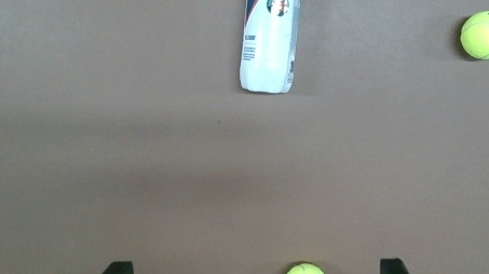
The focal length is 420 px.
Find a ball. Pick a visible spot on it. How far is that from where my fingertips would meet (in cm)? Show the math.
Where the fingertips would meet: at (257, 265), depth ≈ 16.4 cm
Ball: at (488, 30), depth ≈ 56.7 cm
Ahead = object depth - fingertip depth = 56.7 - 16.4 = 40.3 cm
Right of the fingertips ≈ 28.8 cm
Down from the fingertips ≈ -17.3 cm
Total distance = sqrt(ahead^2 + right^2 + down^2) = sqrt(40.3^2 + 28.8^2 + (-17.3)^2) = 52.5 cm
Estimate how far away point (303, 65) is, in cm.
62.3
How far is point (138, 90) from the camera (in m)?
0.625
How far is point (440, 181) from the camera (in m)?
0.648
